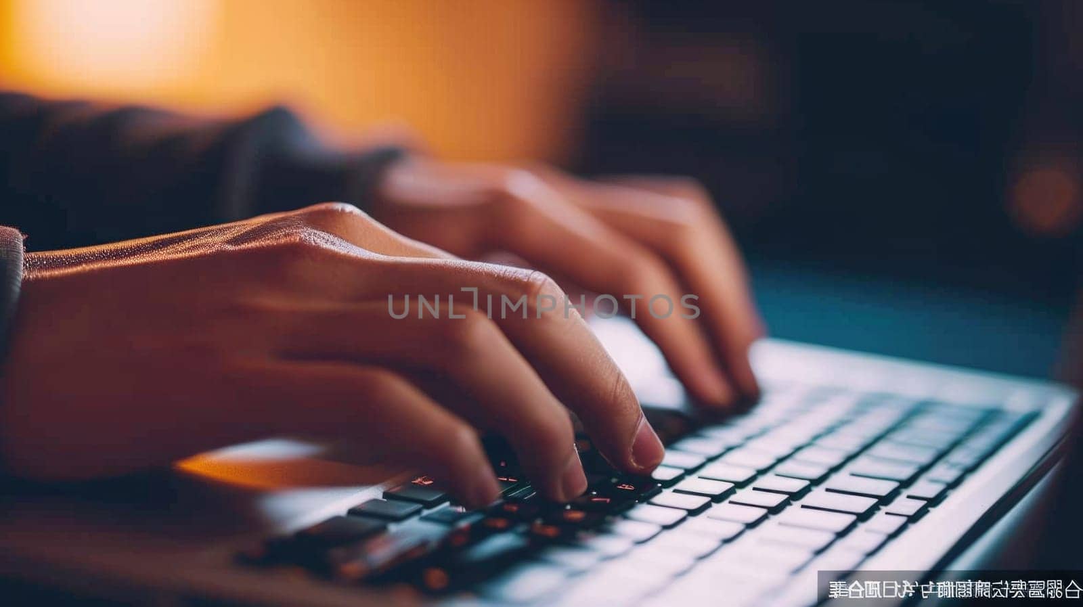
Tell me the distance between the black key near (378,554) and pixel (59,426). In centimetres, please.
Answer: 11 centimetres
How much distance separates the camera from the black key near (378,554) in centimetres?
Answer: 35 centimetres
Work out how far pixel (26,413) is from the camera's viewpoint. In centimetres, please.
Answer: 40 centimetres
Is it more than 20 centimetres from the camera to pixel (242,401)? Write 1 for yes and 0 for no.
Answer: 1
